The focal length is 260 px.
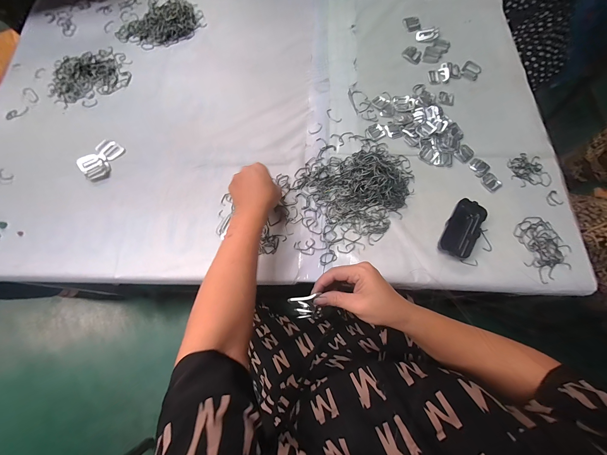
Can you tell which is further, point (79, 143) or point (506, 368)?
point (79, 143)

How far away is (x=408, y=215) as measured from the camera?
1.610 ft

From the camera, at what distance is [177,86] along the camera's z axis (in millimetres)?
606

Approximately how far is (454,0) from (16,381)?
2291 mm

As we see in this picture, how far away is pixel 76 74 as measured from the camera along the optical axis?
25.04 inches

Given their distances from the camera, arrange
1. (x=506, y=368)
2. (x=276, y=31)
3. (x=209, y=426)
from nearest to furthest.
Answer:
(x=209, y=426) < (x=506, y=368) < (x=276, y=31)

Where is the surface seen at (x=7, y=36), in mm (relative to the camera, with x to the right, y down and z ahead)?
(-1148, -738, 1011)

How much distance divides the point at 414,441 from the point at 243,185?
0.36m

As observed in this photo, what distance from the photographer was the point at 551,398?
0.26 metres

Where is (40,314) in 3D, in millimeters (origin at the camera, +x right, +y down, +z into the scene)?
(-1277, 424, 1267)

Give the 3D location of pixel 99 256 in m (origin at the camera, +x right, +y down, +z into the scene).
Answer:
(-0.375, 0.053, 0.480)

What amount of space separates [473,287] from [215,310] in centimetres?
42.7

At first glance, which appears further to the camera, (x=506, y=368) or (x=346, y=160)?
(x=346, y=160)

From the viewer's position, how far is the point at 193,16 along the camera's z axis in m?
0.69

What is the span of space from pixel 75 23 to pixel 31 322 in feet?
4.42

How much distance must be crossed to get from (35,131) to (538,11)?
138.4 centimetres

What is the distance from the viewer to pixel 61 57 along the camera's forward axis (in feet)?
2.17

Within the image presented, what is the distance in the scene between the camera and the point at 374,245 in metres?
0.47

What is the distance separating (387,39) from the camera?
0.65 metres

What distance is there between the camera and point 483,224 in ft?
1.56

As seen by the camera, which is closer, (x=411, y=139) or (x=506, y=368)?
(x=506, y=368)

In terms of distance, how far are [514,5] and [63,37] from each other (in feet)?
4.31

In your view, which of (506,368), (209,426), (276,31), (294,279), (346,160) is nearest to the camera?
(209,426)
